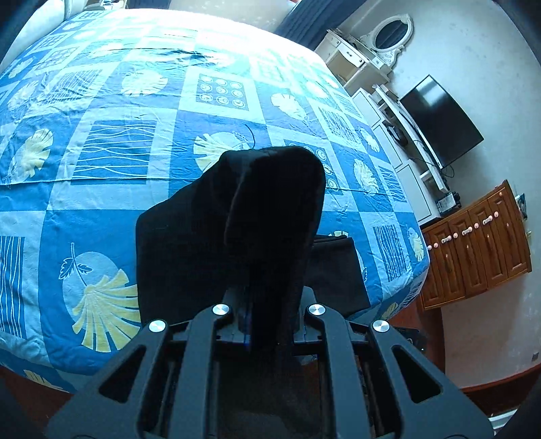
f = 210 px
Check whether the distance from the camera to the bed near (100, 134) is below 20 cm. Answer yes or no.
no
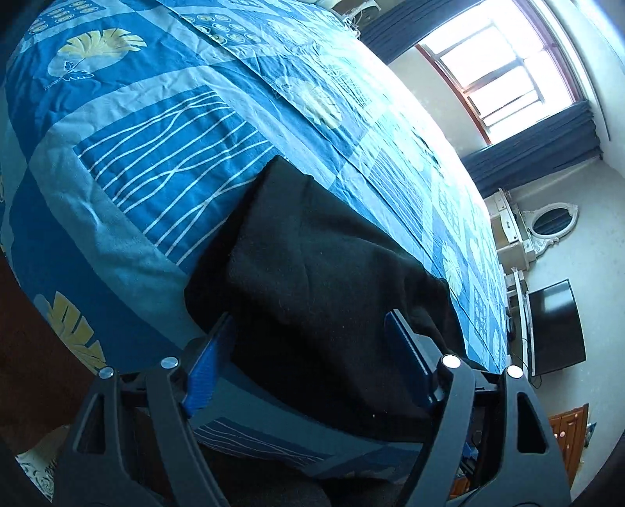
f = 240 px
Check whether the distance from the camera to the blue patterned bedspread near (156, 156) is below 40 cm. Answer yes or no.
yes
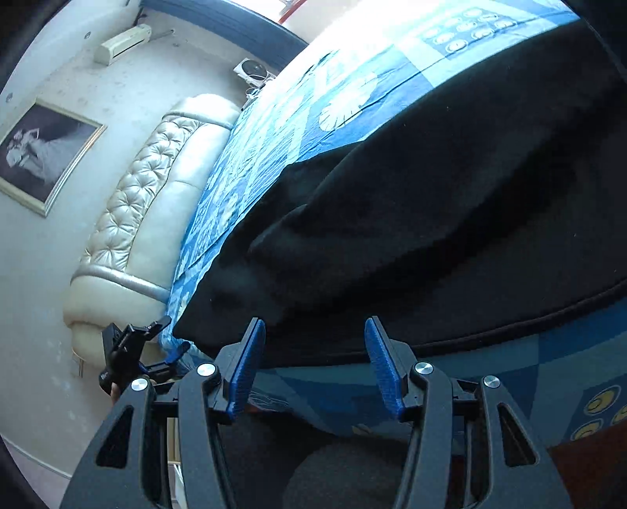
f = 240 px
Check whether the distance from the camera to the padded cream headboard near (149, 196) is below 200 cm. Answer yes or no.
yes
